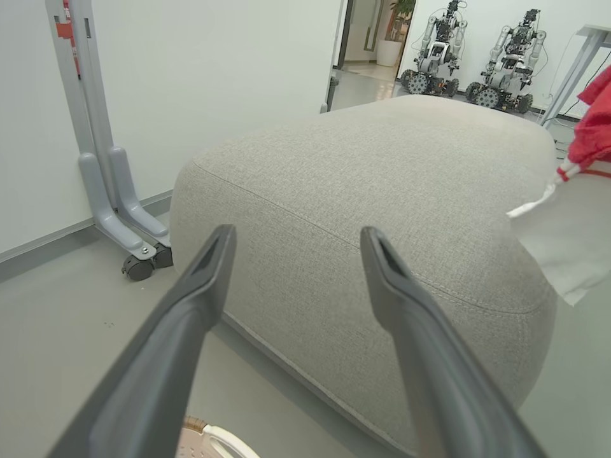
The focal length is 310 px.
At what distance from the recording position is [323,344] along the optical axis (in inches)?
14.99

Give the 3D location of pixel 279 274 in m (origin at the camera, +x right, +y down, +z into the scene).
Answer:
(-0.031, 0.056, 0.386)

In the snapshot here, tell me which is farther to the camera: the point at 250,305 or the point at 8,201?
the point at 8,201

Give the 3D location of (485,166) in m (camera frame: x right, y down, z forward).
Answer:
(0.301, -0.105, 0.524)

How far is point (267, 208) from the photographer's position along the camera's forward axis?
15.59 inches

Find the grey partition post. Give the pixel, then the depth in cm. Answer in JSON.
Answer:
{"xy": [66, 28], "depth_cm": 51.8}

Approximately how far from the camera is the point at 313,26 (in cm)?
109.0

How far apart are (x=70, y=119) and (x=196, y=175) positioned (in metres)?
0.364

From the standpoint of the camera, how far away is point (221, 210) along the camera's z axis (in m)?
0.426

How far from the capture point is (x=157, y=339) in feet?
0.210

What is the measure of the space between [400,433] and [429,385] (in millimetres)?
374

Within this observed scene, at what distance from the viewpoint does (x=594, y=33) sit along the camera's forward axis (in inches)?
66.23

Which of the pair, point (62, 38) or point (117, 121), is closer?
point (62, 38)

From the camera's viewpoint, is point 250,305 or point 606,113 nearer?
point 606,113

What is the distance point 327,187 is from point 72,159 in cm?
57.4

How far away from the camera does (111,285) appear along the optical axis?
64.9 cm

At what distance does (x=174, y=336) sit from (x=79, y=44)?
2.393ft

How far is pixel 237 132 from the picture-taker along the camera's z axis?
0.994 m
